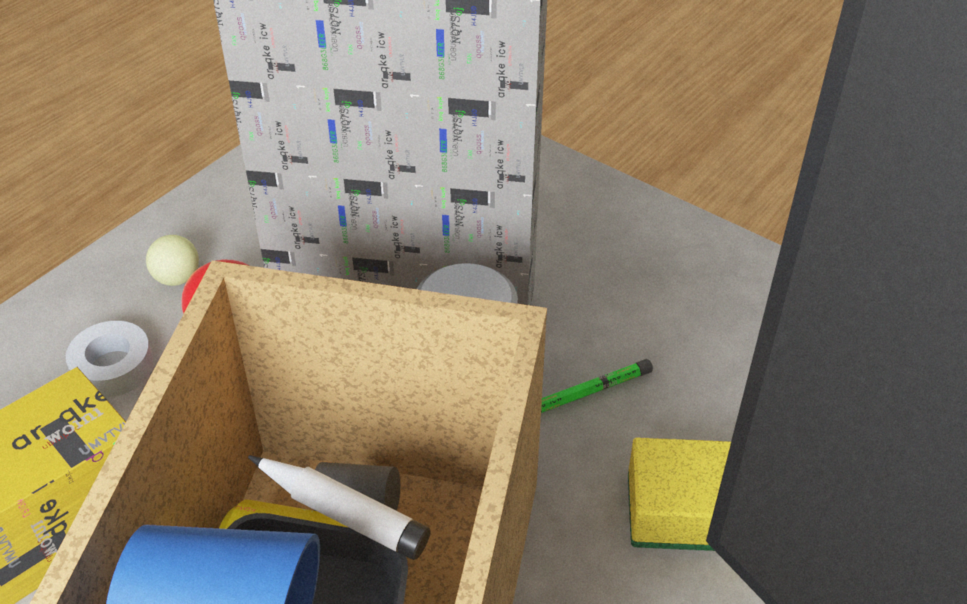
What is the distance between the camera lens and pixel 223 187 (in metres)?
0.98

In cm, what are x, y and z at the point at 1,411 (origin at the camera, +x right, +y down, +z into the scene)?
(-29.7, 6.8, 70.2)

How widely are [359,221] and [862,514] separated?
0.42m

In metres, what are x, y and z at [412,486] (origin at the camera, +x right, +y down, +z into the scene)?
(-0.048, 0.123, 0.760)

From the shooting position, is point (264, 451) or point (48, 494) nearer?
point (48, 494)

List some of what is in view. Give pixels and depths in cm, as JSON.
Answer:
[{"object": "pencil", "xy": [596, 385], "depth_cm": 81.3}, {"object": "marker", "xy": [349, 507], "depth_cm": 59.5}]

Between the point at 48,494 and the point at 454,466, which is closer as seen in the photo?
the point at 48,494

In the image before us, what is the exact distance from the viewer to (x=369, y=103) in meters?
0.71

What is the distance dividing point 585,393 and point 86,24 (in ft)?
7.68

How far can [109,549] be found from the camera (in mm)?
560

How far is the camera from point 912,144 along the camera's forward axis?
0.38m

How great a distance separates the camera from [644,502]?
2.318 ft

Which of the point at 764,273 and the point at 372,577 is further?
the point at 764,273

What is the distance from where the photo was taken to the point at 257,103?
72.7 centimetres

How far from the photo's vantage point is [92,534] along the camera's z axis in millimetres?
539

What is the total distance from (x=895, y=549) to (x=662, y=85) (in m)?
2.21

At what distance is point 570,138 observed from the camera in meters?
2.46

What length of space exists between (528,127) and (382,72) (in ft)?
0.32
